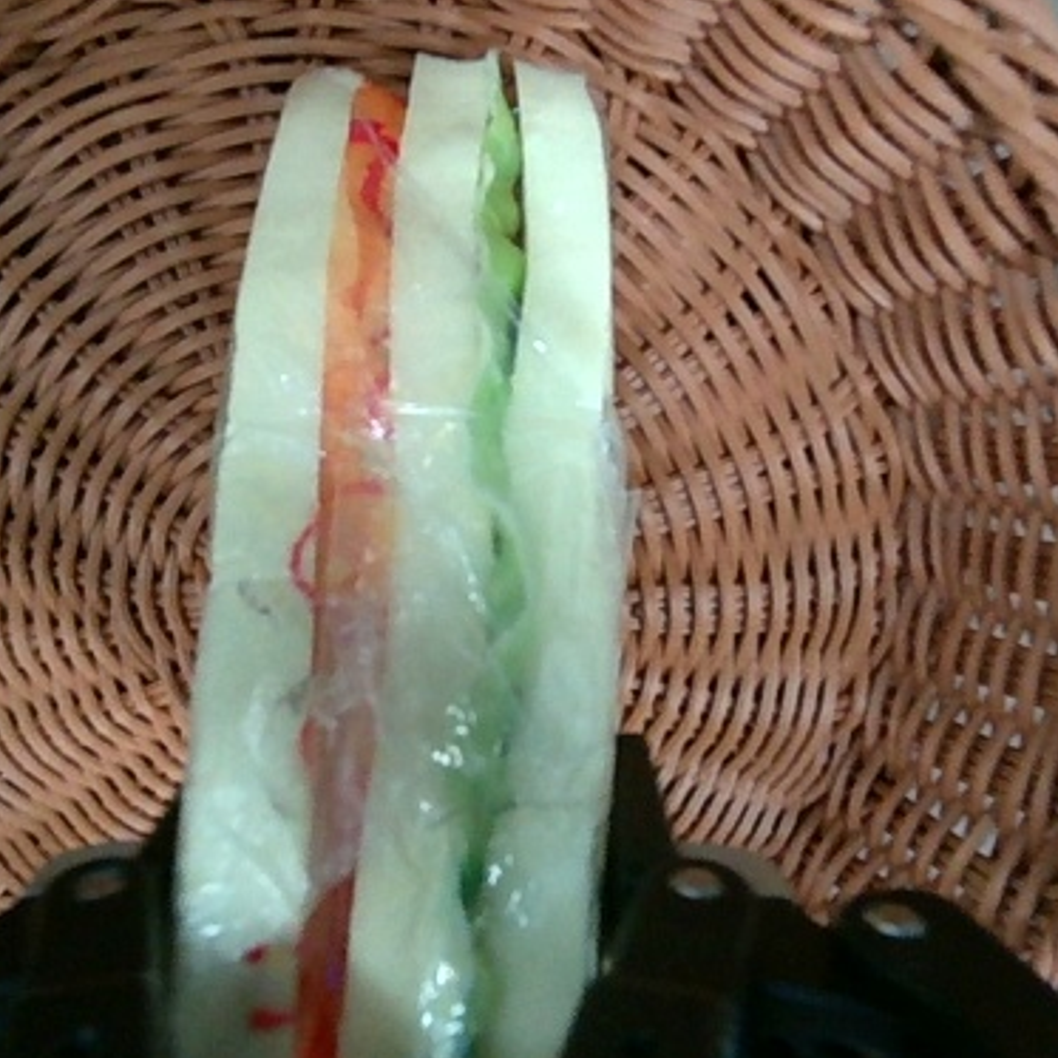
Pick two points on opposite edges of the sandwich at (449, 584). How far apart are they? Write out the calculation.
True span: about 5.0 cm
Edge pixels: (211, 566), (621, 597)
Span in the image = sqrt((621 - 211)^2 + (597 - 566)^2) = 411 px
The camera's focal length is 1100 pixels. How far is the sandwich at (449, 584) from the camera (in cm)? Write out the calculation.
Depth = focal length * true span / span in the image = 1100 * 5.0 / 411 = 13.4 cm
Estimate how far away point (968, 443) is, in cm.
19.0
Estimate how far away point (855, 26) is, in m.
0.152
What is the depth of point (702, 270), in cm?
19.4
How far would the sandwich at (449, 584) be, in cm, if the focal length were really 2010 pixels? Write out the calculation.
Depth = focal length * true span / span in the image = 2010 * 5.0 / 411 = 24.5 cm
